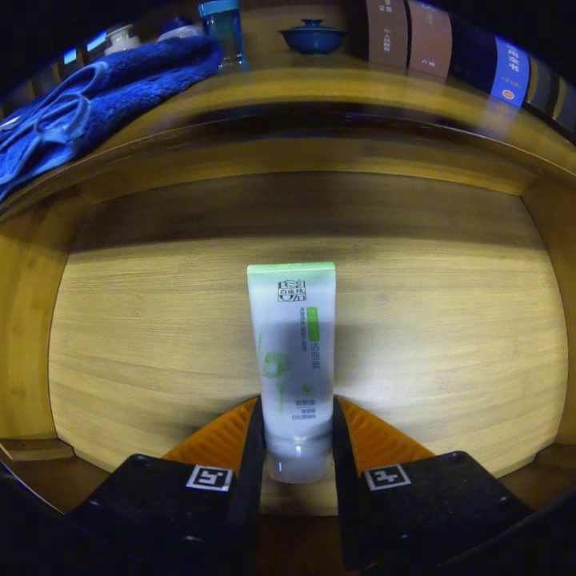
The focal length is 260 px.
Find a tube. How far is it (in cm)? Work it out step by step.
Pixel: (292, 450)
Opposite edges: (259, 374), (333, 371)
Size in pixels = sqrt((333 - 259)^2 + (374 - 371)^2) = 74 px
Real size: about 3.3 cm
Depth = focal length * real size / size in pixels = 260 * 3.3 / 74 = 11.6 cm
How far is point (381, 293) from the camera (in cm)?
15.7
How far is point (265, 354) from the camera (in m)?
0.112
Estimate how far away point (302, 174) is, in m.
0.185
